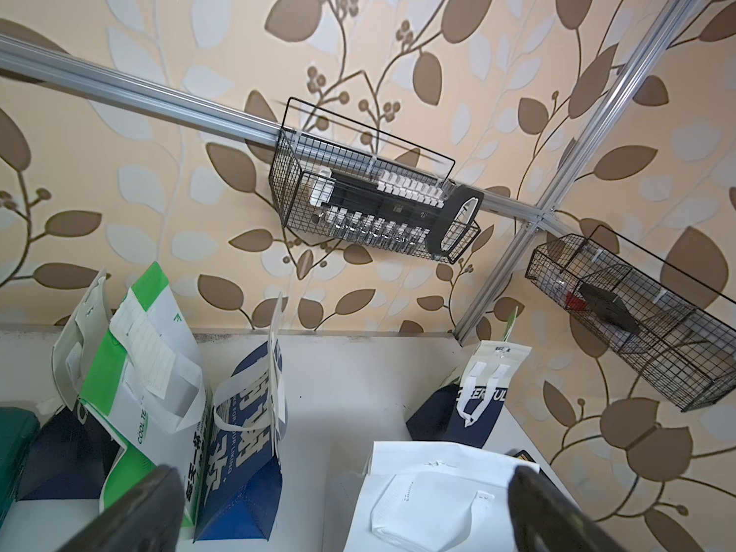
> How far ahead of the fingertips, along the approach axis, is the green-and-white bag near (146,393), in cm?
22.2 centimeters
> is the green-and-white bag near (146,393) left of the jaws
yes
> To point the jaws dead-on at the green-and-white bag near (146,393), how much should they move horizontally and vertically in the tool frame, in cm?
22.2 centimeters left; 17.1 centimeters down
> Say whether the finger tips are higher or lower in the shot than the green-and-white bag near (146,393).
lower
